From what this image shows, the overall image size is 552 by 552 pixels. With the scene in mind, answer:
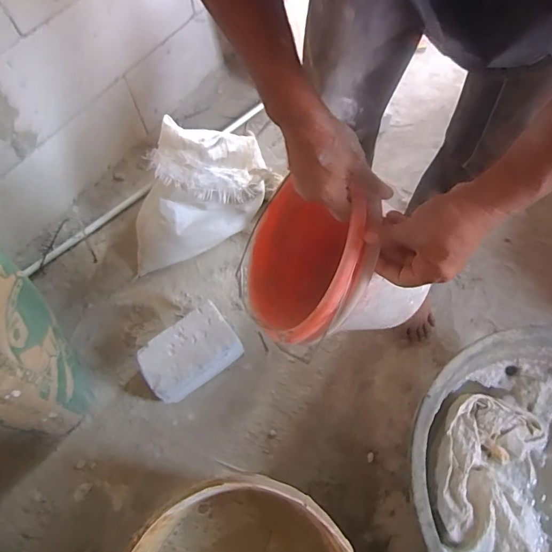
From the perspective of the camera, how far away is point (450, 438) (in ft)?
2.343

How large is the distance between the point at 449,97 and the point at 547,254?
537 mm

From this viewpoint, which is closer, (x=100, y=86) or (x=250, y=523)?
(x=250, y=523)

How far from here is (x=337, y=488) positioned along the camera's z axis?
78.1 cm

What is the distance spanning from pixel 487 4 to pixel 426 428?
0.577 m

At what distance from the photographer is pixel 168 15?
1.030 meters

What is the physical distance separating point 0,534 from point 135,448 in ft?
0.868

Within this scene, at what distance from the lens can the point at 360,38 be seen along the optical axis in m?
0.519

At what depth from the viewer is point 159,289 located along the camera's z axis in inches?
38.90

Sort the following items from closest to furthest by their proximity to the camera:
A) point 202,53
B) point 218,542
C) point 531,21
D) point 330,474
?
point 531,21 < point 218,542 < point 330,474 < point 202,53

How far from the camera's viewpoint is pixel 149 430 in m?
0.838

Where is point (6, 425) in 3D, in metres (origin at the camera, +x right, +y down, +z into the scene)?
(-0.467, 0.258, 0.716)

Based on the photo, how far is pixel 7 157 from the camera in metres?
0.872

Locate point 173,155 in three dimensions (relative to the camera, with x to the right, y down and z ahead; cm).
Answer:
(-20.1, -23.5, 80.9)

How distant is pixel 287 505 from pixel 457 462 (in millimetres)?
299

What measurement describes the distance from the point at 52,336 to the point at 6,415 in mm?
146

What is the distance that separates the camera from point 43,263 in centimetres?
100.3

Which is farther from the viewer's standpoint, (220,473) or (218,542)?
(220,473)

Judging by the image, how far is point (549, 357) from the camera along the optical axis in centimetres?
74.7

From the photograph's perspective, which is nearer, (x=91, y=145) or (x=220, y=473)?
(x=220, y=473)

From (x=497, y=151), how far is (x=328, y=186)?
260 millimetres

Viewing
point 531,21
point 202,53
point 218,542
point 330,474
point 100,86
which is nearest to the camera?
point 531,21

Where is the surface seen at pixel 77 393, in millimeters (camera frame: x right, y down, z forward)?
(-393, 233, 820)
